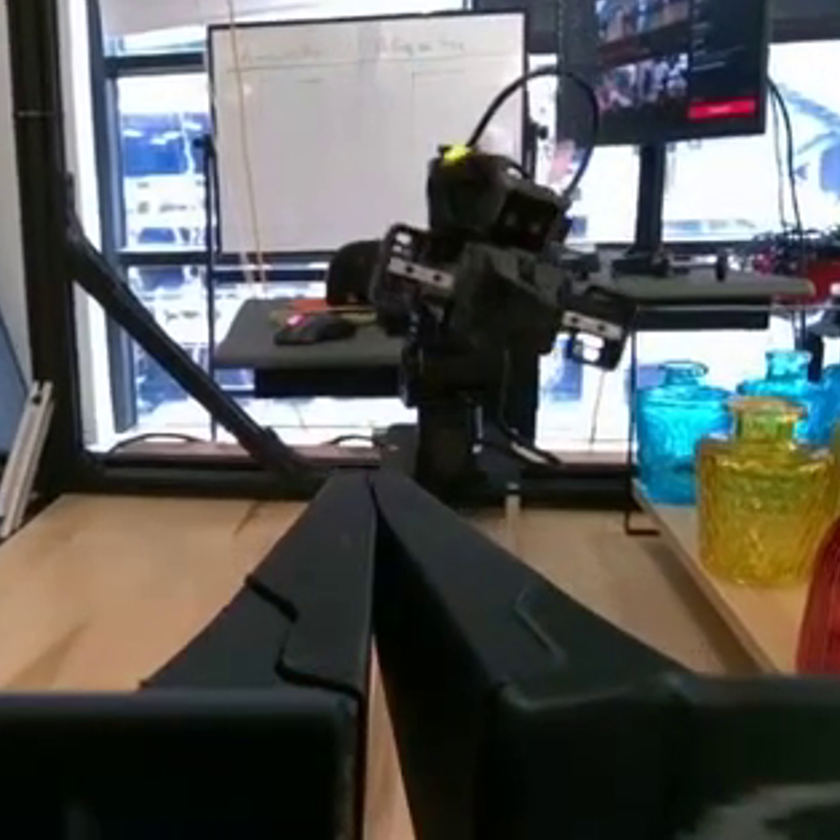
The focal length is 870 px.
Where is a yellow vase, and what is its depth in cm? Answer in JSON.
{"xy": [763, 474], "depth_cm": 48.6}
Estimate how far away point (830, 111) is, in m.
3.191
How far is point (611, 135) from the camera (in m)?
1.423
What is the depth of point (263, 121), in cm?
343.0
